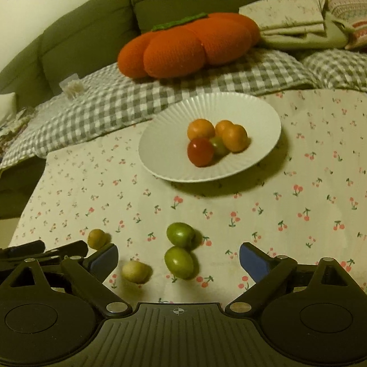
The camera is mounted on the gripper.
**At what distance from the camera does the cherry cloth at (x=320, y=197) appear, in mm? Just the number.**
211

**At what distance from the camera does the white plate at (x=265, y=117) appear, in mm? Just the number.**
286

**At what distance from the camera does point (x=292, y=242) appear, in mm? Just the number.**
191

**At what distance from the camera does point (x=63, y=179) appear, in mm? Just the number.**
411

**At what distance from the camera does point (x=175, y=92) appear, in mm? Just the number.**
412

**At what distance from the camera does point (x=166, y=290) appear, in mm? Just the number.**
200

